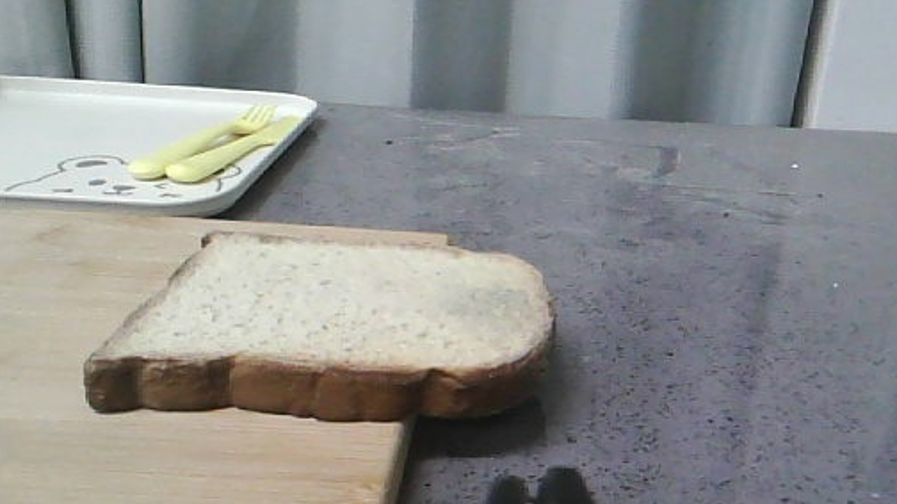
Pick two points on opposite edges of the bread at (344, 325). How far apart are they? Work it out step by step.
True size ≈ 13.8 cm
Endpoints: (127, 317), (552, 333)
Apparent size = √((552 − 127)² + (333 − 317)²) = 425 px
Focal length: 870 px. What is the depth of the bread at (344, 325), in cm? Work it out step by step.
Distance from the camera = focal length × true size / apparent size = 870 × 13.8 / 425 = 28.2 cm
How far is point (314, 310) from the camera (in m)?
0.297
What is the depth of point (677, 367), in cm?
34.6
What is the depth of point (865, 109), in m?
0.744
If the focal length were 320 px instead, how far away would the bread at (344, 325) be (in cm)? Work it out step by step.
Distance from the camera = focal length × true size / apparent size = 320 × 13.8 / 425 = 10.4 cm
